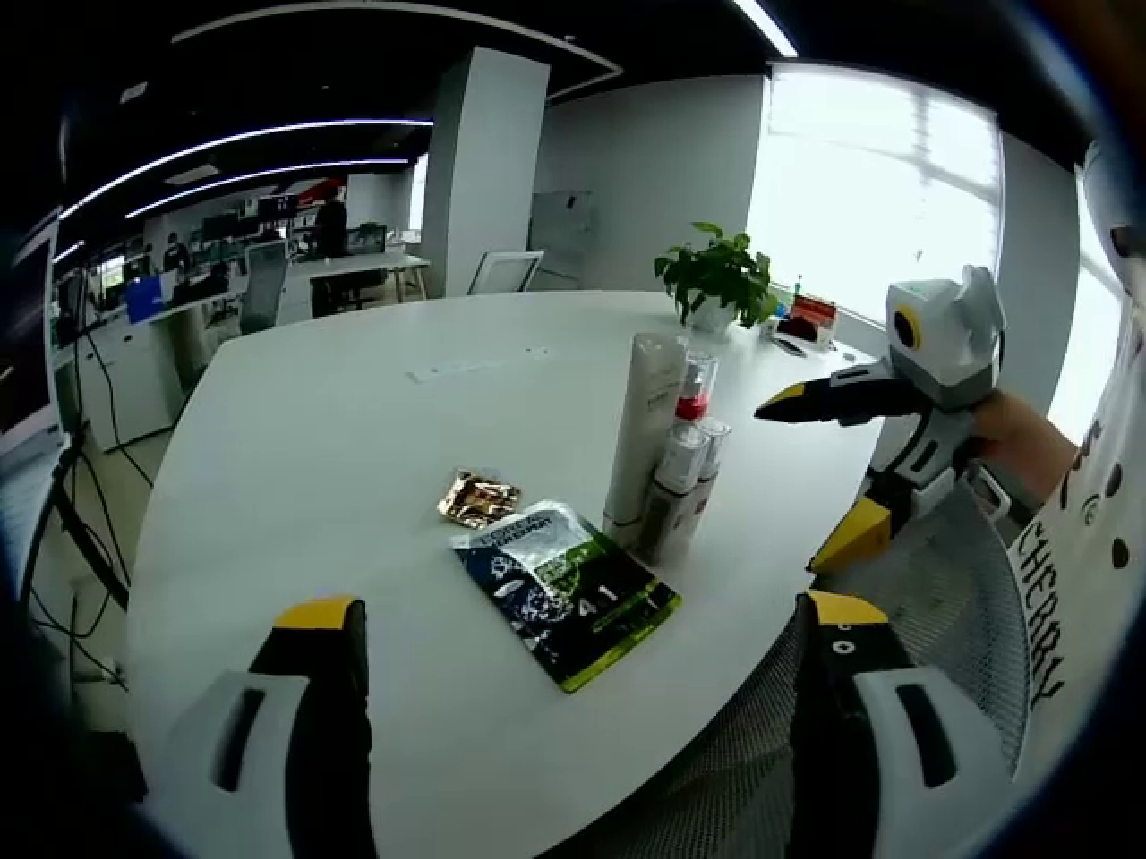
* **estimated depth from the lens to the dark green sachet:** 10.6 inches.
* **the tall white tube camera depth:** 9.9 inches.
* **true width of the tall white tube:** 1.3 inches.
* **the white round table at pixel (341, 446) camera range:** 15.2 inches.
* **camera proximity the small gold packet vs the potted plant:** The small gold packet.
